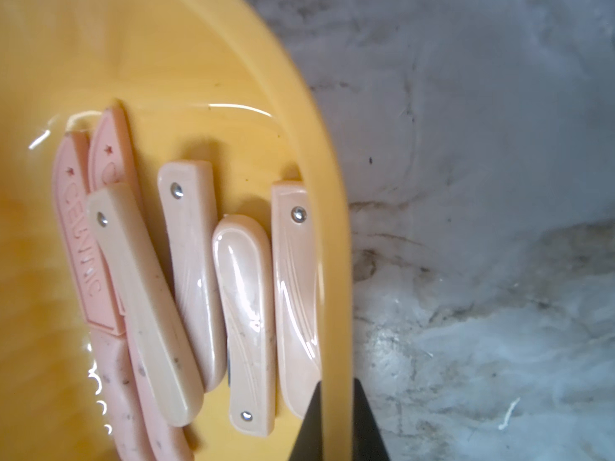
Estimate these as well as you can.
From where this photo was taken, how far away is the surface at x=171, y=434 (cm)? Answer in JSON. -> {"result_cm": 14.7}
I want to know how far the surface at x=20, y=244 is from the camera. (in cm) Answer in JSON. -> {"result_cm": 14.7}
please estimate depth for the surface at x=410, y=23
(in cm) Answer in JSON. -> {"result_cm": 9.0}
Compute the depth of the surface at x=34, y=94 in camera coordinates. (in cm) Answer in JSON. -> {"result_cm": 12.6}
Depth to the surface at x=229, y=187, please. (in cm) Answer in JSON. -> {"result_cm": 11.6}
Estimate the camera's range to the surface at x=208, y=108. (in cm) Answer in JSON. -> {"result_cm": 11.1}
How far is the surface at x=475, y=100 from where the picture was taken (cm)? Answer in JSON. -> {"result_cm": 9.0}
